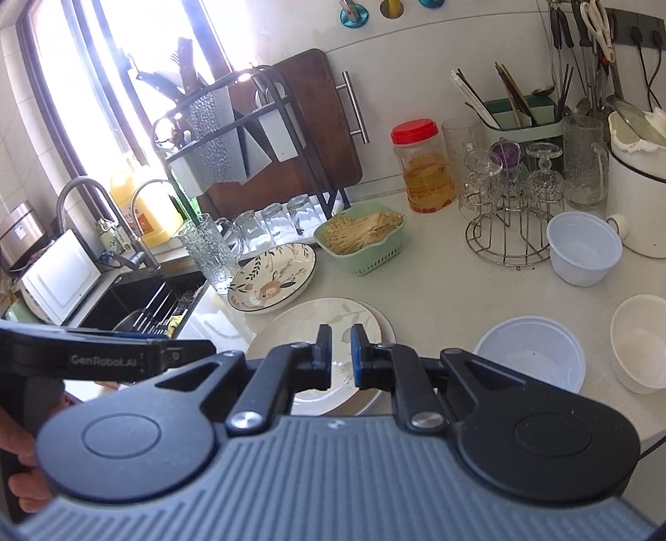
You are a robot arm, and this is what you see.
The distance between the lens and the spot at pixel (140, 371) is 12 centimeters.
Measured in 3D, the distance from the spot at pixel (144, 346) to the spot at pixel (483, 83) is 66 centimeters.
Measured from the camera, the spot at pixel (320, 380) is 9 centimeters away.
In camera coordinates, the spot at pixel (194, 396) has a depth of 6 centimeters.
